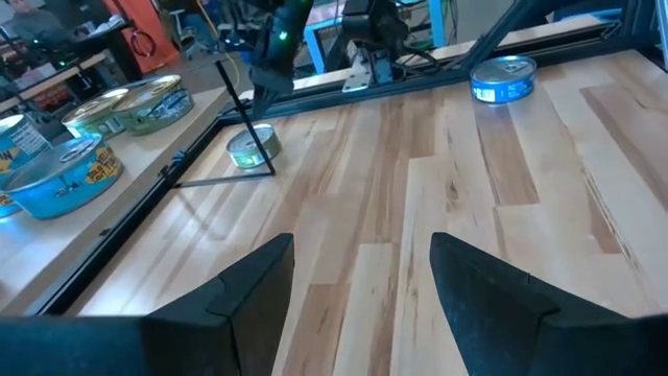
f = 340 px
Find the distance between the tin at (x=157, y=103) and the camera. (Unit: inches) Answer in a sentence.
The distance between the lens and the tin at (x=157, y=103) is 14.3 in.
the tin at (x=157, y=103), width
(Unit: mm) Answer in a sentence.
For the tin at (x=157, y=103), the width is 81 mm.
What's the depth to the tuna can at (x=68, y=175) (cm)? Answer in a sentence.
Looking through the camera, the tuna can at (x=68, y=175) is about 27.1 cm away.
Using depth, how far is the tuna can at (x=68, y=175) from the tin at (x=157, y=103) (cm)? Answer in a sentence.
distance from the tuna can at (x=68, y=175) to the tin at (x=157, y=103) is roughly 12.5 cm
